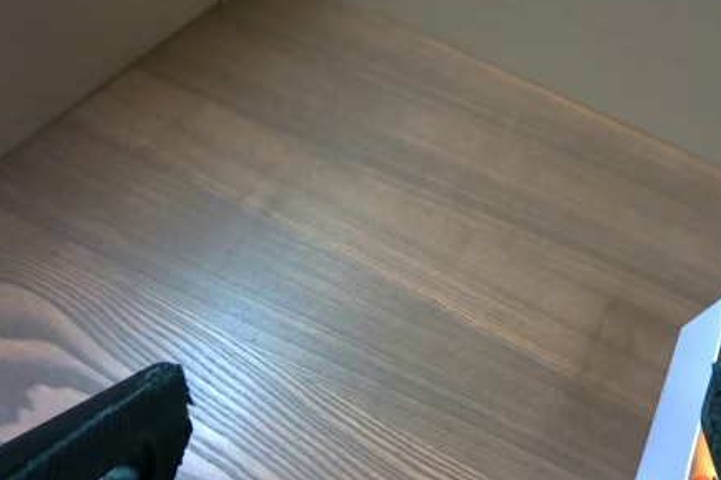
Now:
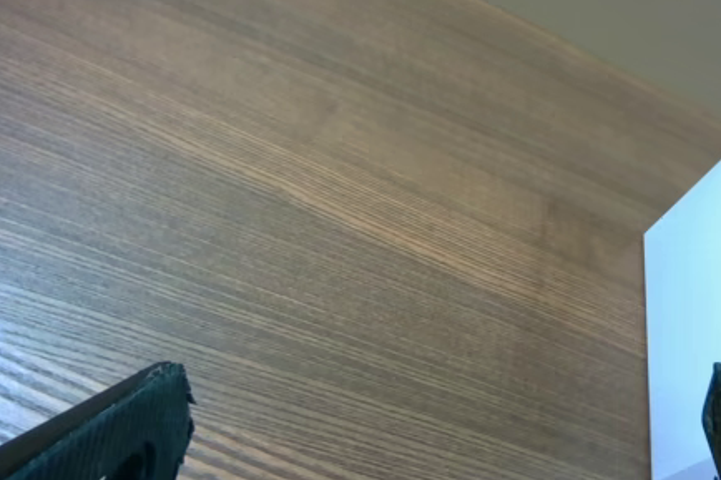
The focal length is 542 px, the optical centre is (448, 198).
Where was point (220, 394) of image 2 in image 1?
[402, 417]
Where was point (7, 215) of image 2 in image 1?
[314, 321]
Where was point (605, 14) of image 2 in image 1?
[696, 125]
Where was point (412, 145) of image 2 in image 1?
[518, 262]
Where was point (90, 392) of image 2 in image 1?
[351, 411]
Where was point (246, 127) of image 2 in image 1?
[419, 258]
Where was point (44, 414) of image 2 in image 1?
[336, 418]
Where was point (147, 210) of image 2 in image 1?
[370, 316]
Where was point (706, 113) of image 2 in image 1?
out of view
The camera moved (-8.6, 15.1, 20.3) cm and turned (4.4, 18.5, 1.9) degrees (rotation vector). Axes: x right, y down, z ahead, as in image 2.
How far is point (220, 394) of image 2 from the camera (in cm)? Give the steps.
Match in image 1: (402, 417)
Lens distortion: small
Without the rotation = (402, 417) rotated by (-4.4, -18.5, -1.9) degrees = (218, 493)
Shift in y = 493 - 394 = 99 px
Pixels from centre = 493 - 198 = 295 px
Depth = (focal length * move down - pixels from centre * move ahead) / shift = (542 * 15.1 - 295 * 20.3) / 99 = (8184.2 - 5988.5) / 99 = 2195.7 / 99 = 22.2 cm
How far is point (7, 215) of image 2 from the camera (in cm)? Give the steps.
Match in image 1: (314, 321)
Lens distortion: small
Without the rotation = (314, 321) rotated by (-4.4, -18.5, -1.9) degrees = (104, 397)
Shift in y = 397 - 215 = 182 px
Pixels from centre = 397 - 198 = 199 px
Depth = (focal length * move down - pixels from centre * move ahead) / shift = (542 * 15.1 - 199 * 20.3) / 182 = (8184.2 - 4039.7) / 182 = 4144.5 / 182 = 22.8 cm
